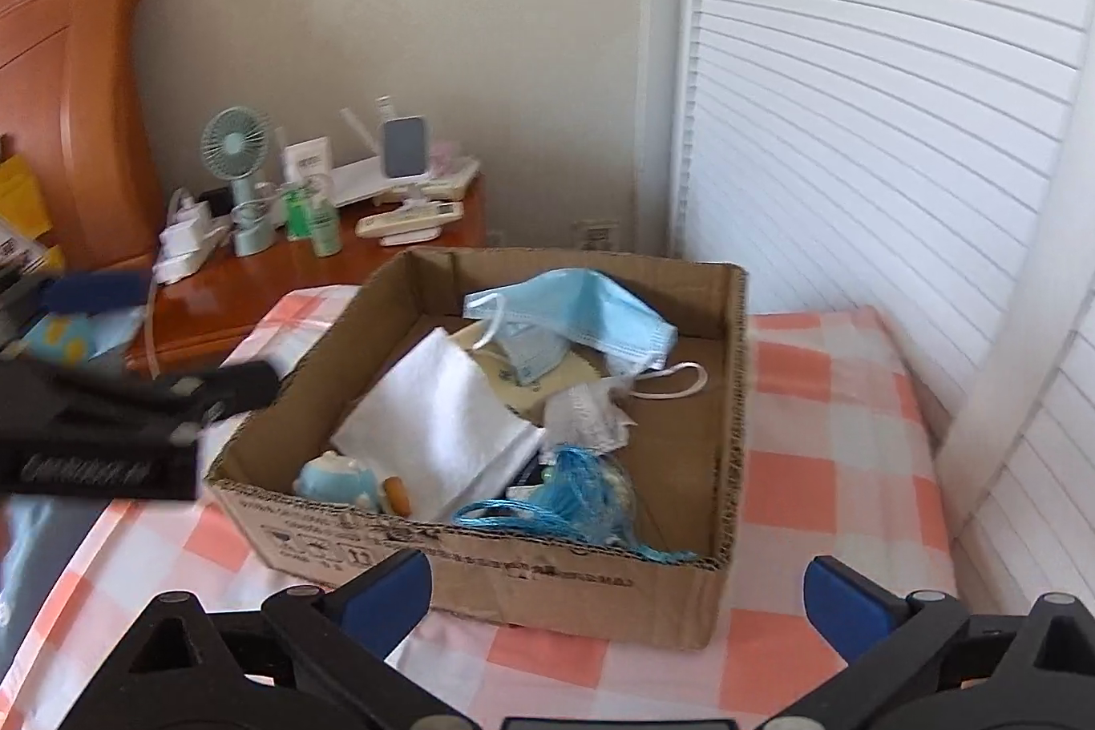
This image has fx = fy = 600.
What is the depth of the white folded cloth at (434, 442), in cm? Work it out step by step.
Physical size ≈ 7.3 cm
Opposite edges: (399, 478), (491, 386)
Size in the image = √((491 - 399)² + (478 - 386)²) = 130 px
Depth = focal length · physical size / size in the image = 600 · 7.3 / 130 = 33.7 cm
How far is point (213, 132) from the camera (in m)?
0.601
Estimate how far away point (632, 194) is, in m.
1.019
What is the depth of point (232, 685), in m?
0.055
